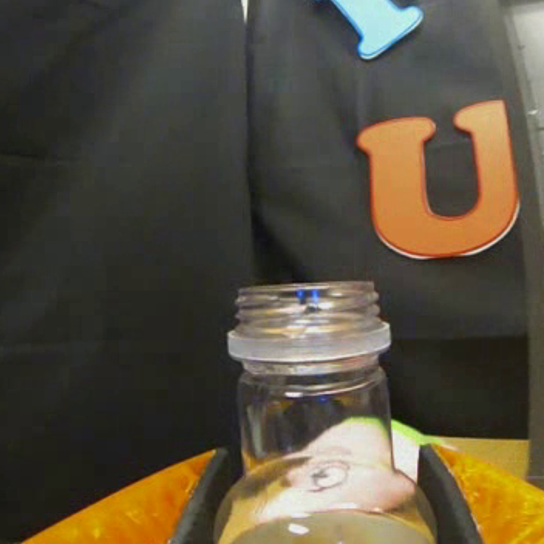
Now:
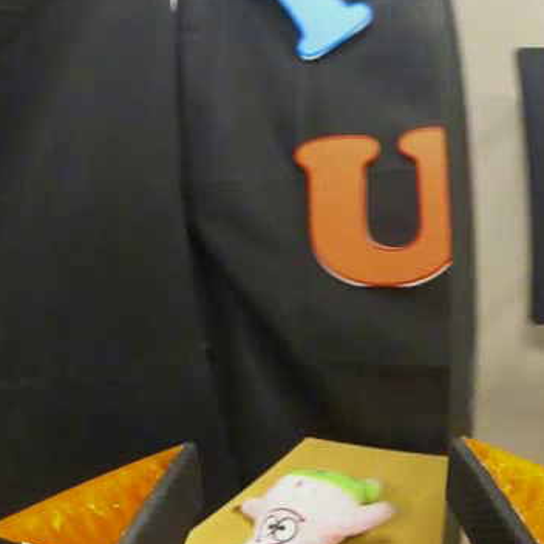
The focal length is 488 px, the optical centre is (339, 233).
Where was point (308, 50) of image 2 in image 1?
[367, 50]
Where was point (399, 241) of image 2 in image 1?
[459, 211]
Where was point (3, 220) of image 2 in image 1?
[72, 181]
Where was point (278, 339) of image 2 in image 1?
hidden
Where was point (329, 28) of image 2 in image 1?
[385, 30]
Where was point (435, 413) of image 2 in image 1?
[504, 394]
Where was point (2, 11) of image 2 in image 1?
[91, 3]
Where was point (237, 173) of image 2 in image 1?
[301, 161]
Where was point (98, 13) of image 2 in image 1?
[176, 17]
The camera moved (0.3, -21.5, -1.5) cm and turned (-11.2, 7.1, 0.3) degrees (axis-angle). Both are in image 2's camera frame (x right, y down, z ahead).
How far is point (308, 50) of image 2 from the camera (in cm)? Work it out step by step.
In image 1: (367, 50)
Lens distortion: too large to triangulate
Depth by eye ≈ 86.4 cm
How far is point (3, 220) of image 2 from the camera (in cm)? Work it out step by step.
In image 1: (72, 181)
Lens distortion: too large to triangulate
Depth by eye ≈ 67.2 cm
